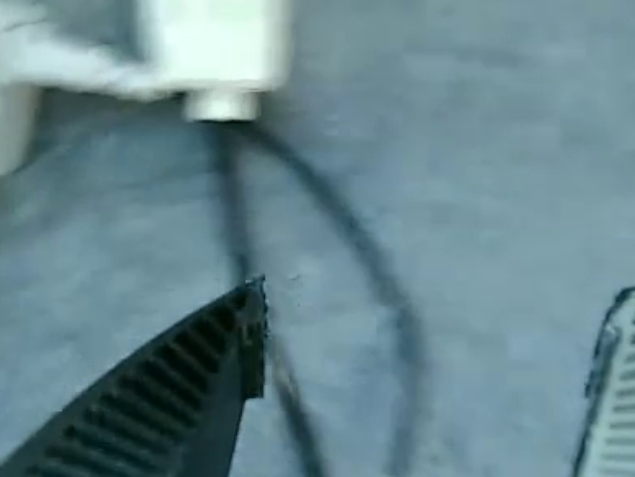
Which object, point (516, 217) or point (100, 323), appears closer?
point (516, 217)

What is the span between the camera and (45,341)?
23.0 centimetres

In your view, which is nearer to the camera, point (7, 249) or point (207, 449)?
point (207, 449)

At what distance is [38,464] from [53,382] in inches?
6.06

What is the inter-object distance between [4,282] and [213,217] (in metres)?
0.07

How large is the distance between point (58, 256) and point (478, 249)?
12.4cm

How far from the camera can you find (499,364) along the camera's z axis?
0.663 ft

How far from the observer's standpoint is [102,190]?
0.22 m

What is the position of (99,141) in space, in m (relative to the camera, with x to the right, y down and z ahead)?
(-0.064, -0.028, 0.213)

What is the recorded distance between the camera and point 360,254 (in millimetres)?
203

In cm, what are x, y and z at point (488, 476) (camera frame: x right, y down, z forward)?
(4.7, 6.5, 20.9)

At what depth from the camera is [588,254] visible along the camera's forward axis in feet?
0.63

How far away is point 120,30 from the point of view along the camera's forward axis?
20.6cm

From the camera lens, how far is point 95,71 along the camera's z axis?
185 millimetres

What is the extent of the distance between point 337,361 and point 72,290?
0.08 m

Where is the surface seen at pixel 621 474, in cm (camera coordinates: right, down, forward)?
(3.4, 2.7, 8.6)

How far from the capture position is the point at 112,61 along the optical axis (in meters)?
0.19

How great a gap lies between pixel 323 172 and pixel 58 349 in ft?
0.33

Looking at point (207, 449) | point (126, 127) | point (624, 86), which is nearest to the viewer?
point (207, 449)

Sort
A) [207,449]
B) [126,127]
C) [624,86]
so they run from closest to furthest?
[207,449]
[624,86]
[126,127]

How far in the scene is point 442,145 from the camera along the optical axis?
7.63 inches

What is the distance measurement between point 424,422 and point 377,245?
0.168ft

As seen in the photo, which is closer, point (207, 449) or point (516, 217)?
point (207, 449)
